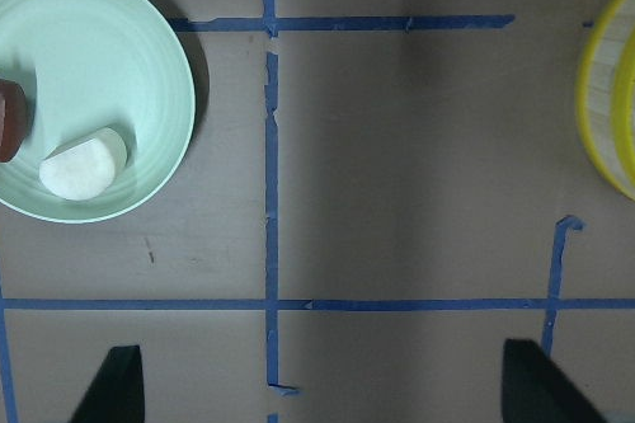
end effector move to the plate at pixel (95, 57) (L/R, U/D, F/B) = left by 15 centimeters; up by 9 centimeters; forward by 31 centimeters
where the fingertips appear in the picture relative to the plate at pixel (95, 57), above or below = below
